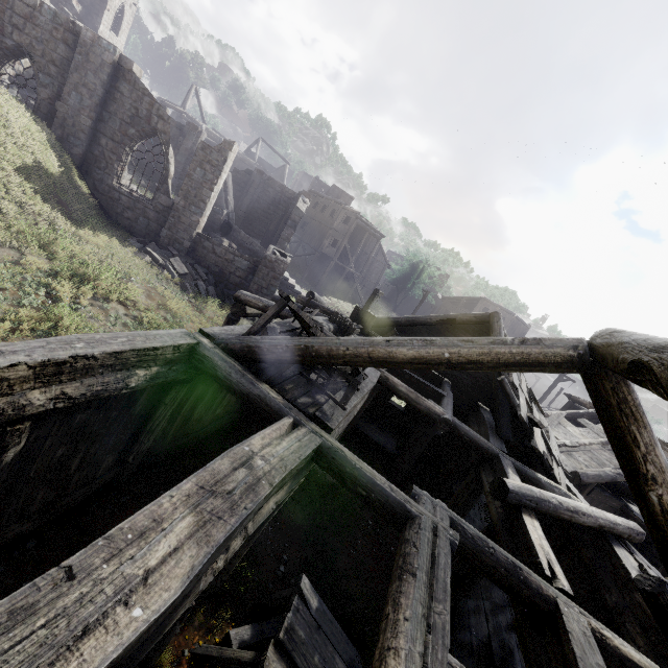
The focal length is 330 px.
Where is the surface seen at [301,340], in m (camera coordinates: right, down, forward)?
(-0.49, 0.10, 4.98)

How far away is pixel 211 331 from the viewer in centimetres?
589

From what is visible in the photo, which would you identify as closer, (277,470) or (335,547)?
(277,470)

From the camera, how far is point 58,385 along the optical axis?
141 inches

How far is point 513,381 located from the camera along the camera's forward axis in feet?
31.5

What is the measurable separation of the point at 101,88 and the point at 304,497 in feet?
58.2

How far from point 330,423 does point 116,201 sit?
53.8ft

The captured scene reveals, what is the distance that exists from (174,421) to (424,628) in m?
5.47

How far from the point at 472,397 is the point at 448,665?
11185 millimetres

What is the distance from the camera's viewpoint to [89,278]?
10.5 m

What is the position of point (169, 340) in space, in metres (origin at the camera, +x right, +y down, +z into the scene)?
(-2.38, 0.10, 4.84)

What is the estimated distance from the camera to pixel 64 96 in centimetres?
1381

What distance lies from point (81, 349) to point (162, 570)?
102 inches

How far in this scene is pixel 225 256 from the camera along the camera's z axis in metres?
17.1

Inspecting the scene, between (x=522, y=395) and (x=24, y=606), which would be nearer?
(x=24, y=606)

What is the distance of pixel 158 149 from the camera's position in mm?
27406

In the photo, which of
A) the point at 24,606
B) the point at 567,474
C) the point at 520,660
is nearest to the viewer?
the point at 24,606

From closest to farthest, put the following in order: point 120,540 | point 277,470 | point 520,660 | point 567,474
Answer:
point 120,540 < point 277,470 < point 520,660 < point 567,474

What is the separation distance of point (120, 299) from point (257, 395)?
8.31m

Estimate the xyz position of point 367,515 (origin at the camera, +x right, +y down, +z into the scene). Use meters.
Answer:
(0.94, 5.00, 9.22)

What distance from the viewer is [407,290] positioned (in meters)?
56.3

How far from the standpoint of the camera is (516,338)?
13.3 ft

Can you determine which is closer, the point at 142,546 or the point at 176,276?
the point at 142,546
